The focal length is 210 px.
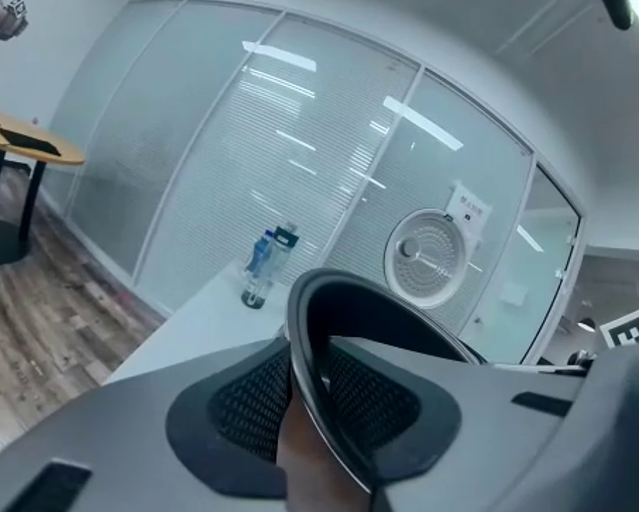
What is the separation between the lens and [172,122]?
1.084 meters

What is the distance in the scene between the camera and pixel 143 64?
0.987 metres

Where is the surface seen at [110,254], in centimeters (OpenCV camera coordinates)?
(-155.6, 3.1, 120.0)

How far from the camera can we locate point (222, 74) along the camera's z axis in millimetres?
1049

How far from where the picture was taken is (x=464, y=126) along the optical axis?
1132 mm

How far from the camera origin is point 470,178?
118.1 centimetres

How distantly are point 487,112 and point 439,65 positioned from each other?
47.8 centimetres

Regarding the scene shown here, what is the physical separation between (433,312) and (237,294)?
1.237 meters

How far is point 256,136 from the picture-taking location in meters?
1.123

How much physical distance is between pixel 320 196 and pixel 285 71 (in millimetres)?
878

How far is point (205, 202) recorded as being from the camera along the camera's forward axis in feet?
3.838

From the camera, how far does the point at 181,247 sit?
120.4cm

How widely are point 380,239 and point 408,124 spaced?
0.741 metres

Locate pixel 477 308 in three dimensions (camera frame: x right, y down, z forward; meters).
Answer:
(1.083, 0.378, 1.293)

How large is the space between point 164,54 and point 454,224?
2207mm

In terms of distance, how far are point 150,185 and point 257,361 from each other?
5.281 feet

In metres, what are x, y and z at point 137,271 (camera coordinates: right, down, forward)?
(-1.264, 0.139, 1.215)

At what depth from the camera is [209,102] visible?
1077 mm
